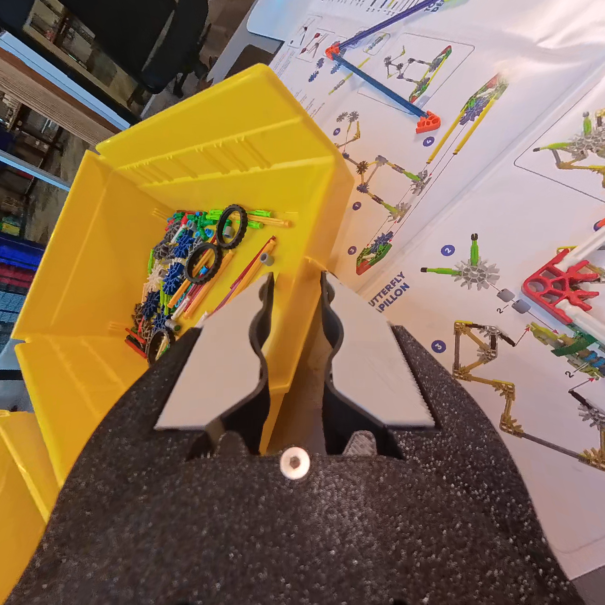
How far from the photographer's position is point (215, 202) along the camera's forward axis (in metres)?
0.26

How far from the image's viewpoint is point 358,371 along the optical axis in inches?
3.04

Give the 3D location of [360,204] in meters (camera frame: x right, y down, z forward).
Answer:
(0.043, -0.072, 0.186)

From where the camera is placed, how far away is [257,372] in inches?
3.00

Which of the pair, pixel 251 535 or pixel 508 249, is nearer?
pixel 251 535

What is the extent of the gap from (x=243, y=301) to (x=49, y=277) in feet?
0.93

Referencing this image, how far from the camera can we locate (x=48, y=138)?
4861mm

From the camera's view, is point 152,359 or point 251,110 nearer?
point 251,110

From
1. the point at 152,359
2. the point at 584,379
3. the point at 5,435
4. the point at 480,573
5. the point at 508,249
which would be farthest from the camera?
the point at 152,359

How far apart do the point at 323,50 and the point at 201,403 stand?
1.079 feet

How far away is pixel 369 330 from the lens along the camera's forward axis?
3.67 inches

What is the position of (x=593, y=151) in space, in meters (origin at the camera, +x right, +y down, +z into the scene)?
(0.139, -0.072, 0.121)

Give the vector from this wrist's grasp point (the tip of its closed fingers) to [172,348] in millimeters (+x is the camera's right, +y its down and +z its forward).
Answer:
(-43, 30, -68)

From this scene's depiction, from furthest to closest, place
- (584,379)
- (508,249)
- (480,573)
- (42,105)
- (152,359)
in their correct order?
(42,105) → (152,359) → (508,249) → (584,379) → (480,573)

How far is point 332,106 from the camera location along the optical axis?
0.22 metres

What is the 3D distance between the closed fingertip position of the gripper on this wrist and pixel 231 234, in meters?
0.13

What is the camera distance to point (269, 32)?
31.6 centimetres

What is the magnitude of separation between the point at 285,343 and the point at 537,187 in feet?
0.50

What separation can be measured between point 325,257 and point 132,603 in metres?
0.14

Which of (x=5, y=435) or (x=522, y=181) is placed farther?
(x=5, y=435)

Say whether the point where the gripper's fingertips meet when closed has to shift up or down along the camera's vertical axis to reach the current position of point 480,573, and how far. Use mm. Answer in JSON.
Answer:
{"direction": "down", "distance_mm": 56}

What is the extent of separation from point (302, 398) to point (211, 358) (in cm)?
11.0

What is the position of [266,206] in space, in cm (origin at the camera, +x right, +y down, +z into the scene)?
(-3.2, -8.6, 22.8)

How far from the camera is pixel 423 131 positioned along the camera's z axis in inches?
6.76

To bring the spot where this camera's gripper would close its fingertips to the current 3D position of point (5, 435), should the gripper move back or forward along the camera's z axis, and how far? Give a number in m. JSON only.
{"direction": "forward", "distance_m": 0.038}

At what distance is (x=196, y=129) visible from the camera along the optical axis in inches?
6.54

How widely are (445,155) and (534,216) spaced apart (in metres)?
0.07
